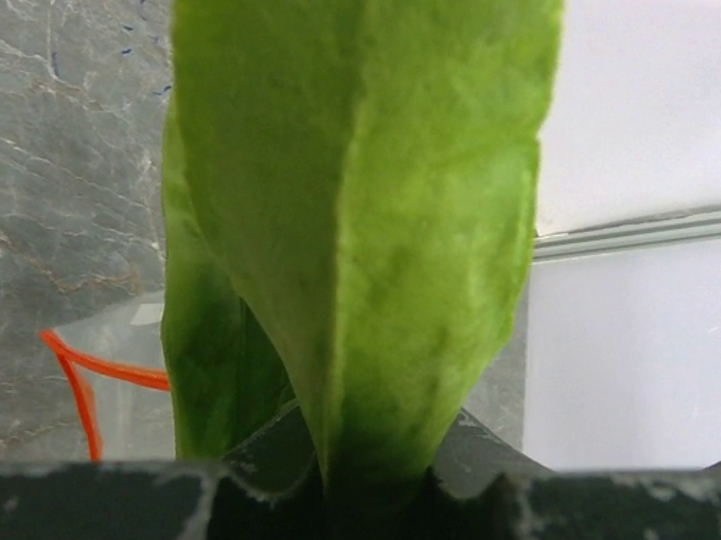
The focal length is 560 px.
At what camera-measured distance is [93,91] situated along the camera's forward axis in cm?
27.9

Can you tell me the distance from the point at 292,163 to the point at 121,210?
24.9 cm

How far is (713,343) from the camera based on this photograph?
0.74m

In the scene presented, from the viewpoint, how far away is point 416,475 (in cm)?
7.3

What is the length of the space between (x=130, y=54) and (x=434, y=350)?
0.964ft

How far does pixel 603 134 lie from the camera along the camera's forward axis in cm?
72.8

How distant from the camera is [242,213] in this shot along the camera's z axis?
2.66 inches

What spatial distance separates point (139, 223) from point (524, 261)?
26.2 centimetres

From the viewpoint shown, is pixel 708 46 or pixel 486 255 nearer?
pixel 486 255

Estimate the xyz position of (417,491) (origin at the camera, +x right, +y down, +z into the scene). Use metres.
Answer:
(0.006, 0.025, 0.061)

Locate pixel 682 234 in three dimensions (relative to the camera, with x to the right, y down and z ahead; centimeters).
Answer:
(48.6, -5.4, 82.4)

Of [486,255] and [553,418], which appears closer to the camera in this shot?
[486,255]

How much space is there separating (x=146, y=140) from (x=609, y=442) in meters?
0.70

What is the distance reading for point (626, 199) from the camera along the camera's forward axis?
0.83m

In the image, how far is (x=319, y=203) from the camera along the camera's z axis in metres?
0.06

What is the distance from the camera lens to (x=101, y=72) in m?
0.28

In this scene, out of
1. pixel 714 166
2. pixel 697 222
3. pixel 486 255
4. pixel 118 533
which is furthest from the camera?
pixel 697 222

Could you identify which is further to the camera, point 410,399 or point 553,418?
point 553,418

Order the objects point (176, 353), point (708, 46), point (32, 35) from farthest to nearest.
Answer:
1. point (708, 46)
2. point (32, 35)
3. point (176, 353)

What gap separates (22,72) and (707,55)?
64.8 cm

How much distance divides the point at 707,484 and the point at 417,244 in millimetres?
35

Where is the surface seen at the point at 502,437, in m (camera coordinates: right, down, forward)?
(0.185, 0.217, 0.716)

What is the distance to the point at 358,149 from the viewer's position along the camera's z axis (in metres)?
0.06
